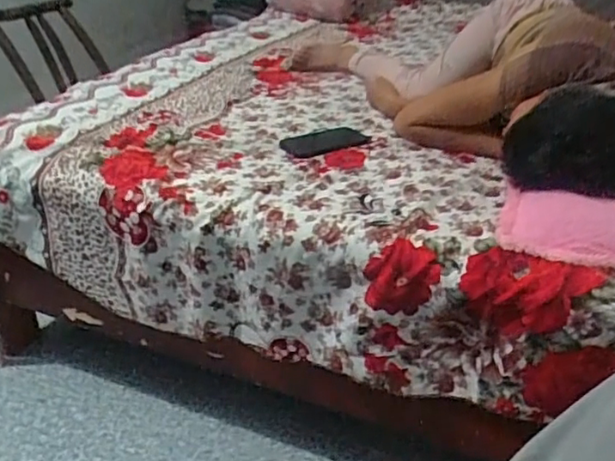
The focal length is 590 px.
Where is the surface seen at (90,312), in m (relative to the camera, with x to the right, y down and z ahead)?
(-0.413, 0.157, 1.124)

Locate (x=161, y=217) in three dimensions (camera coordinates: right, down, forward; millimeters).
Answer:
(-233, -21, 940)

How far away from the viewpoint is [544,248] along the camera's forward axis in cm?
78.6

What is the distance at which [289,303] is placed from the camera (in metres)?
0.915

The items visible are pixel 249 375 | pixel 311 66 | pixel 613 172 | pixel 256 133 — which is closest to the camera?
pixel 613 172

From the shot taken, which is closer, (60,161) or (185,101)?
(60,161)

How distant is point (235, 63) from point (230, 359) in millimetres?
832

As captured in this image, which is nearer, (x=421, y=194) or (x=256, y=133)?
(x=421, y=194)

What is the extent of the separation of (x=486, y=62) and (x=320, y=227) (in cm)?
73.6

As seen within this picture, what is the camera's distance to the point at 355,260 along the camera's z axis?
839 mm

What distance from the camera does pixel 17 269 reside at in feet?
3.643

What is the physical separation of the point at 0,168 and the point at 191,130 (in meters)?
0.342

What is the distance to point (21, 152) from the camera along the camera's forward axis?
3.396ft

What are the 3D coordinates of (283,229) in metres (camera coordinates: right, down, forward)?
(-0.036, -0.001, 0.877)

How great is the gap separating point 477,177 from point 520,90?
168 millimetres

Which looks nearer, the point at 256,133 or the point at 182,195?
the point at 182,195

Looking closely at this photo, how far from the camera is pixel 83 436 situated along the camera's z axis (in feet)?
3.690

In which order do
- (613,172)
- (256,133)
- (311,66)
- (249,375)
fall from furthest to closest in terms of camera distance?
(311,66) → (256,133) → (249,375) → (613,172)

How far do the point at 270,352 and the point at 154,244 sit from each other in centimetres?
26.1

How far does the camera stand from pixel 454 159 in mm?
1100

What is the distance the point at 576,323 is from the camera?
2.406 ft

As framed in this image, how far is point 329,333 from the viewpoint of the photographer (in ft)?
2.994

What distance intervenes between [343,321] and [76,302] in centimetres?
54.6
